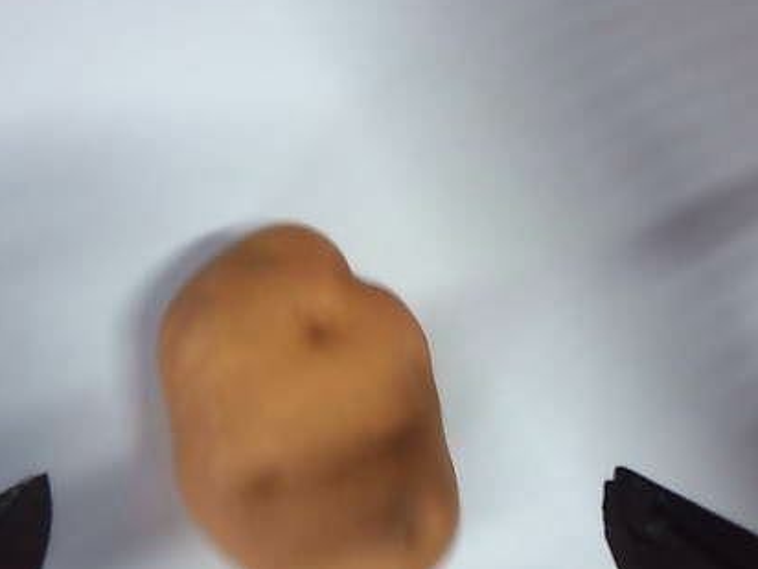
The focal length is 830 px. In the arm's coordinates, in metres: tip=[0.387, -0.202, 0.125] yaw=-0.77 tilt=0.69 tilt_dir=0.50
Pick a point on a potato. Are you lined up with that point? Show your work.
Potato: at (306, 413)
Going straight down, the gripper lands at: (282, 521)
Offset right in the picture ~ 0.005 m
Offset up in the picture ~ 0.023 m
Picture right, in the arm's axes = (cos(yaw), sin(yaw)) = (cos(-0.77), sin(-0.77)) = (0.718, -0.696)
Picture up, in the arm's axes = (-sin(yaw), cos(yaw)) = (0.696, 0.718)
Move = offset right * picture right + offset up * picture up = 0.005 * (0.718, -0.696) + 0.023 * (0.696, 0.718) = (0.020, 0.013) m
Goal = tip + move = (0.387, -0.202) + (0.020, 0.013) = (0.407, -0.189) m
Length of the move = sqrt(0.020**2 + 0.013**2) = 0.024 m
Lined up (within 0.02 m)? 0.024 >= 0.02, so no
